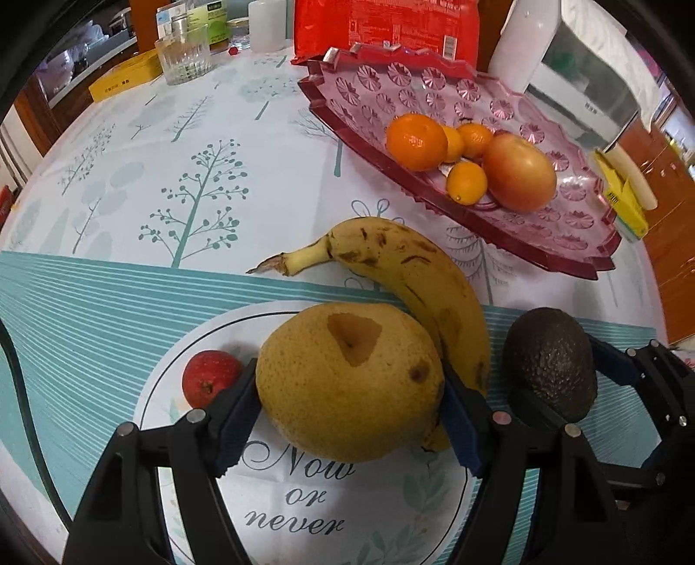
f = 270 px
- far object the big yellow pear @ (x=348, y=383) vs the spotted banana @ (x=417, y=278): The spotted banana.
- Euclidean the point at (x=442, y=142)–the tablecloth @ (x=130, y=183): 26 centimeters.
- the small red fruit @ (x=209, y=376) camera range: 10 centimeters.
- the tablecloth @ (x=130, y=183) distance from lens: 17 centimeters.
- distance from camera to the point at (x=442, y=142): 16 centimeters.
